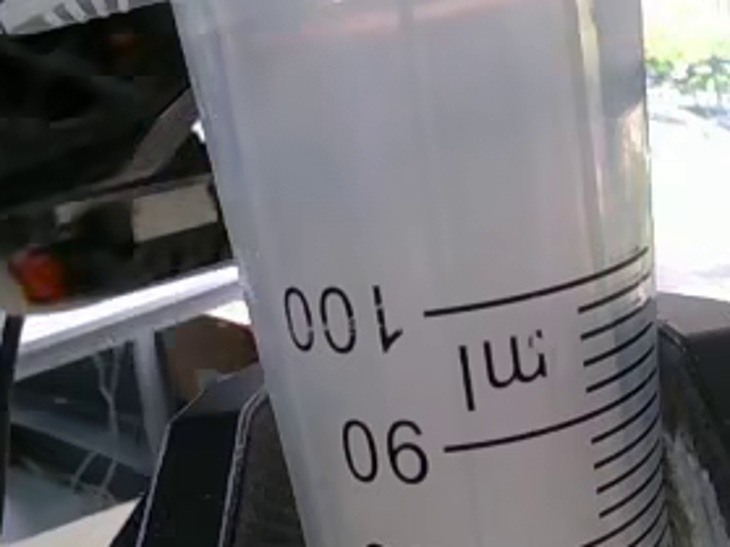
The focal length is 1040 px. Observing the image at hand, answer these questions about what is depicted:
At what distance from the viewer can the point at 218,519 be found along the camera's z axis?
7.0 cm

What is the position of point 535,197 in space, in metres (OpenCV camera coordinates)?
(0.012, -0.005, 0.071)

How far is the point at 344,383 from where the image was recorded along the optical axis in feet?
0.246

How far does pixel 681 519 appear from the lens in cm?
8.2

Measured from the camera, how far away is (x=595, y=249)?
73 millimetres

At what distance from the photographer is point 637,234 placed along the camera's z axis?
0.077m

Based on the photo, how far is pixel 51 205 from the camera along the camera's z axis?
159mm

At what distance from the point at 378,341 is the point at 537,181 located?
0.016 meters

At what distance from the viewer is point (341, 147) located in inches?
2.80

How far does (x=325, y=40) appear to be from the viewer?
0.070m

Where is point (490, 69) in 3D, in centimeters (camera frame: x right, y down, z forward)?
(0.8, -1.4, 6.9)

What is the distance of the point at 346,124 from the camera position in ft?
0.232

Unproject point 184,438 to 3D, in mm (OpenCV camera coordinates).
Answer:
(-14, 13, 81)

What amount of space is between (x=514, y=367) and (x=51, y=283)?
0.372ft

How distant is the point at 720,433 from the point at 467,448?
1.7 centimetres

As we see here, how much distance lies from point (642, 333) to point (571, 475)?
1.2 centimetres
